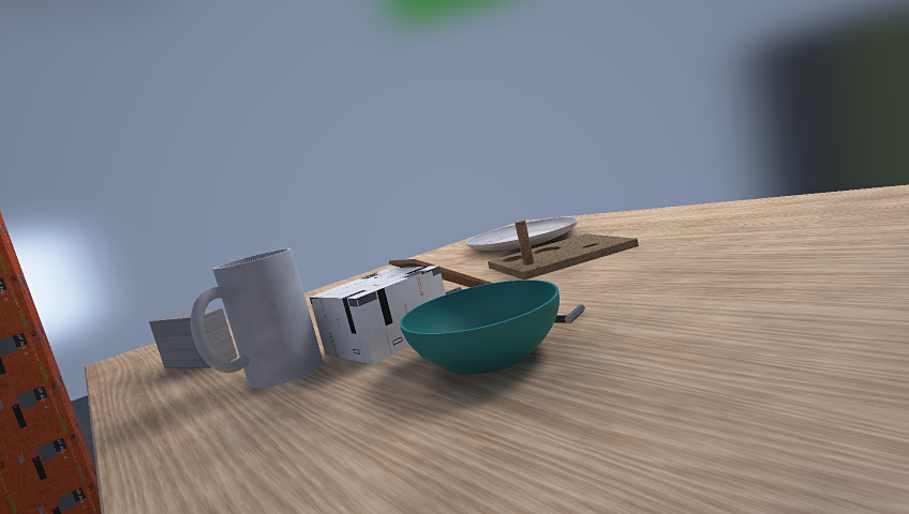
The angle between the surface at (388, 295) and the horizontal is 90 deg.
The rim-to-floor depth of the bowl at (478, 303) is 36 millimeters.
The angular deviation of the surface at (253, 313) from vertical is 0 deg.
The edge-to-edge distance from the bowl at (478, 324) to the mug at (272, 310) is 109 millimeters.
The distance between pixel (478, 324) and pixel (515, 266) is 235 millimeters.
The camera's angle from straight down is 81 deg.
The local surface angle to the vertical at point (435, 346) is 16 deg.
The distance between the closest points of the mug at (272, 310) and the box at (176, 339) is 87 millimeters.
